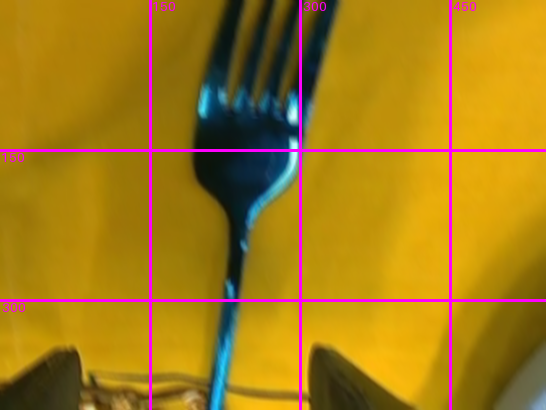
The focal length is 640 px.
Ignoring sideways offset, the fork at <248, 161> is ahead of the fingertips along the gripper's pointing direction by 27 millimetres.
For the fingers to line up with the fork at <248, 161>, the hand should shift 12 millimetres right.
